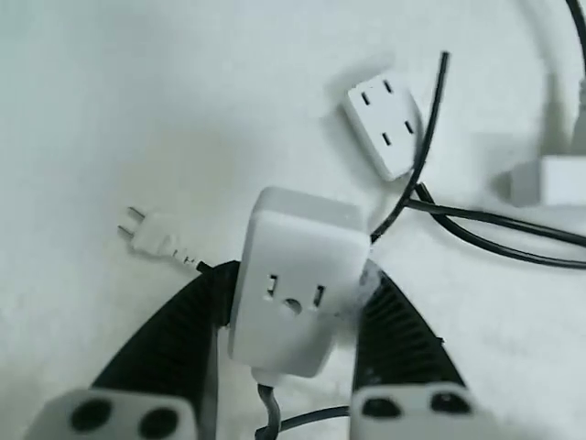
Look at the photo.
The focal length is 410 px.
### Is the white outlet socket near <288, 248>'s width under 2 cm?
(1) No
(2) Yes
1

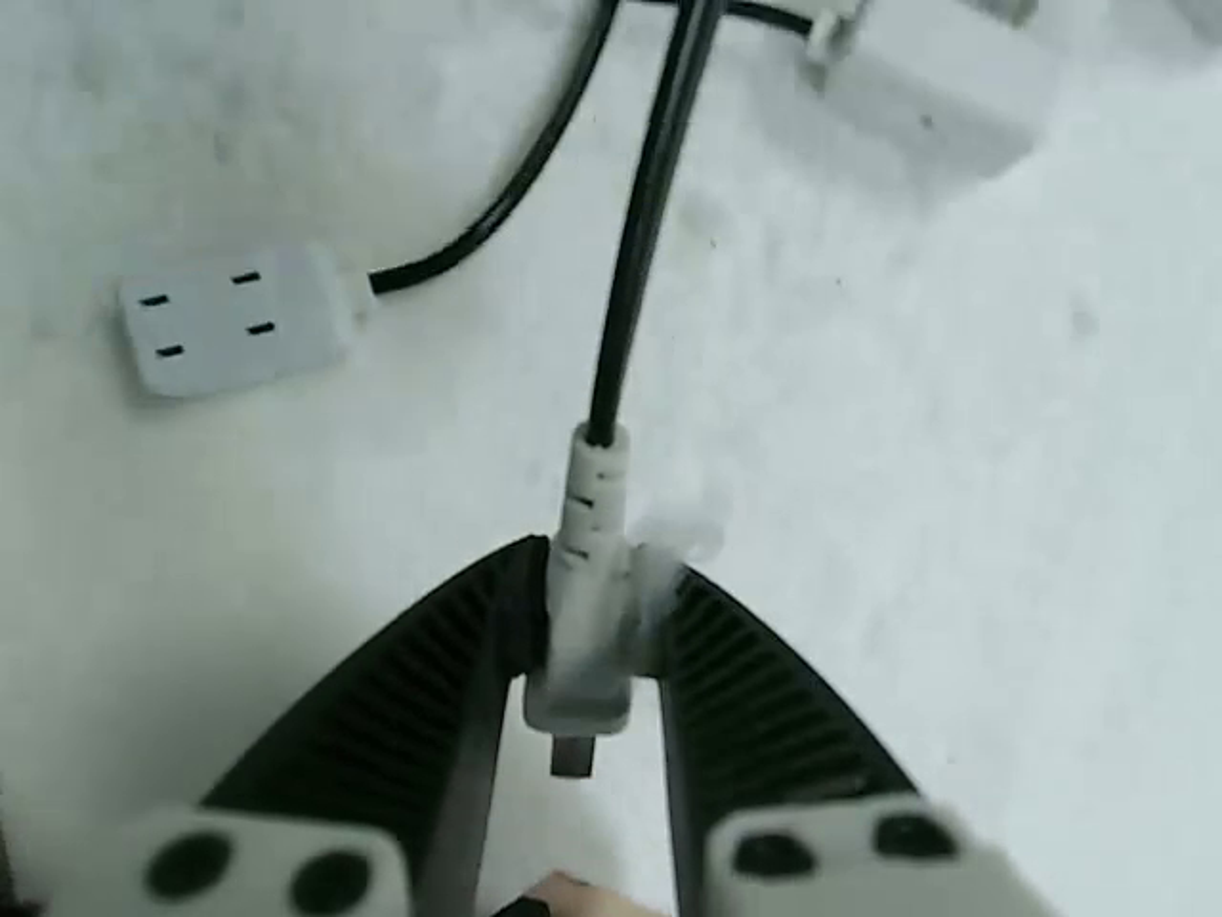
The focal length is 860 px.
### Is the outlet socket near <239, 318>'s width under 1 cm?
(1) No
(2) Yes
1

